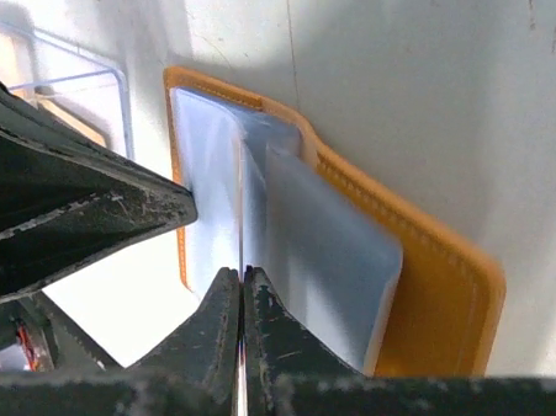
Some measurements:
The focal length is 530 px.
real distance point 427,228 to point 159,233 = 10 cm
the card holder at 446,276 depth value = 14 cm
straight-line distance the card holder at 446,276 to point 477,267 = 1 cm
farther target (point 159,233, point 125,110) = Point 125,110
depth of point 477,267 = 13 cm
camera proximity point 68,266 vs point 338,176 = Point 338,176
range to point 464,47 = 12 cm
